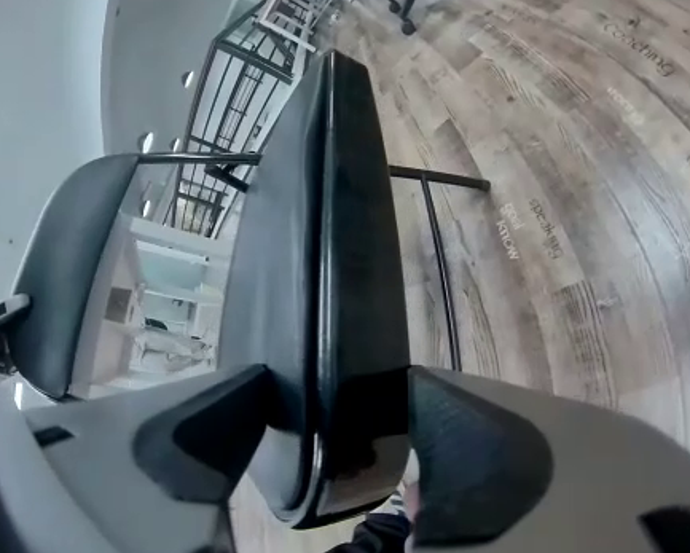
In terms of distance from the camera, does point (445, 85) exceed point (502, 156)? yes
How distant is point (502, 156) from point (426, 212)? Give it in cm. 22.8 cm
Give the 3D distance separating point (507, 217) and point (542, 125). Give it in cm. 21.8 cm
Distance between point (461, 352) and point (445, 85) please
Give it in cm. 75.1 cm
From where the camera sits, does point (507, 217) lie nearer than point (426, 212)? yes
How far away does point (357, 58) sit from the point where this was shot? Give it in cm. 111.3 cm
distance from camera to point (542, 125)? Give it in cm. 36.2 cm
